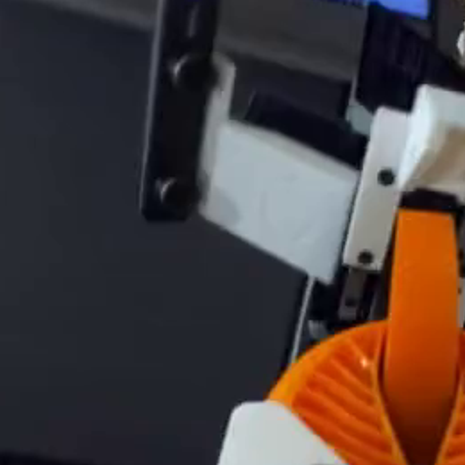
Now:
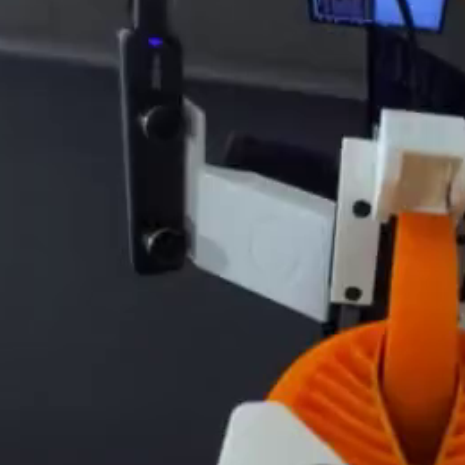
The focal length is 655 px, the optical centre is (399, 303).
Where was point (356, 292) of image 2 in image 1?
[369, 257]
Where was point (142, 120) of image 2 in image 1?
[172, 68]
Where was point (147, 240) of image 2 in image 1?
[161, 187]
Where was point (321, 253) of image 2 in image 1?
[333, 219]
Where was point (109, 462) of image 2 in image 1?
[48, 420]
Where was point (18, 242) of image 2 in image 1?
out of view
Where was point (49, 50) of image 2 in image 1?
out of view
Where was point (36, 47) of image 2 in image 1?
out of view
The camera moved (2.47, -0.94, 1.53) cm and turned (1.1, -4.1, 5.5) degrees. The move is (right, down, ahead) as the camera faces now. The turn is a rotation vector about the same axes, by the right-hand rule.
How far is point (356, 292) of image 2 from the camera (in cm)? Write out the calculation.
Same point in image 1: (369, 257)
Lens distortion: small
With the camera's turn undone = (369, 257) rotated by (-1.1, 4.1, -5.5) degrees = (412, 270)
Disparity in x = 412 - 356 = 56 px
Pixels from centre = 412 - 399 = 13 px
Depth = (focal length * move right - pixels from centre * move ahead) / disparity = (655 * 2.47 - 13 * 1.53) / 56 = (1617.85 - 19.89) / 56 = 1597.96 / 56 = 28.5 cm
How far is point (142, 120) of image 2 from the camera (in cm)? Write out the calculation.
Same point in image 1: (172, 68)
Lens distortion: small
With the camera's turn undone = (172, 68) rotated by (-1.1, 4.1, -5.5) degrees = (204, 107)
Disparity in x = 204 - 142 = 62 px
Pixels from centre = 204 - 399 = -195 px
Depth = (focal length * move right - pixels from centre * move ahead) / disparity = (655 * 2.47 - (-195) * 1.53) / 62 = (1617.85 - (-298.35)) / 62 = 1916.2 / 62 = 30.9 cm
